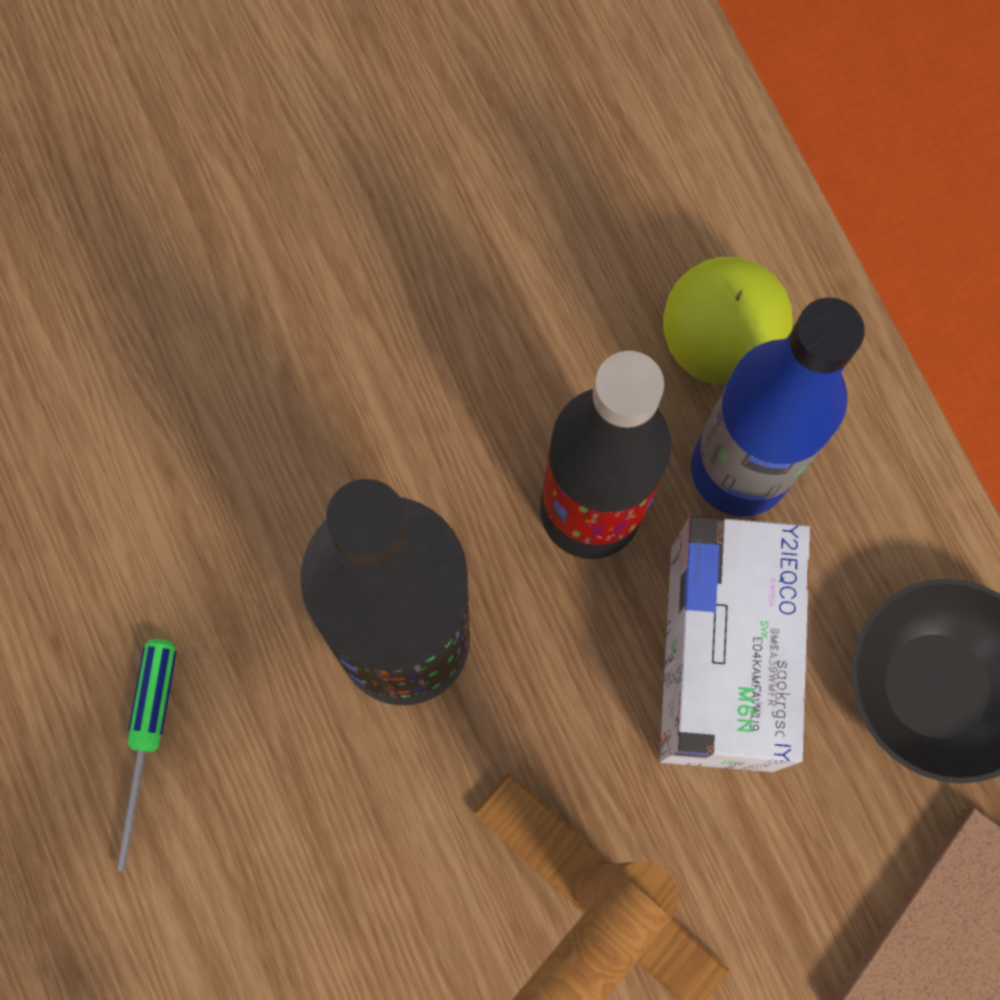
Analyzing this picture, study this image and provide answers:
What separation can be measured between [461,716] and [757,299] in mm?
289

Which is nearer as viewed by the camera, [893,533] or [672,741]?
[672,741]

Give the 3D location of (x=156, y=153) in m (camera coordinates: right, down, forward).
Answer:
(-0.215, -0.216, 0.924)

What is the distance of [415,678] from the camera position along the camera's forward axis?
29.09 inches

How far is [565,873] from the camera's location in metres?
0.809

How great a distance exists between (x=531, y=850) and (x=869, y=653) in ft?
0.723

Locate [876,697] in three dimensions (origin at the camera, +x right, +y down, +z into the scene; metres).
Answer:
(0.213, 0.112, 0.838)

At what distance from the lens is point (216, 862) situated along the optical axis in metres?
0.819

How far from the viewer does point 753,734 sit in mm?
761

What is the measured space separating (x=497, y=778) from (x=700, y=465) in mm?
212

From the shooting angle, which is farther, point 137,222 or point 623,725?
point 137,222

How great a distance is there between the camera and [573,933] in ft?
1.916

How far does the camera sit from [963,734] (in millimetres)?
838

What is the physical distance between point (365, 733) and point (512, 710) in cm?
8.4

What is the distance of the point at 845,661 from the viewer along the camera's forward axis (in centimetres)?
85.2

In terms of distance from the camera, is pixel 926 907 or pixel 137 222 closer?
pixel 926 907

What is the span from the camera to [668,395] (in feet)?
2.920
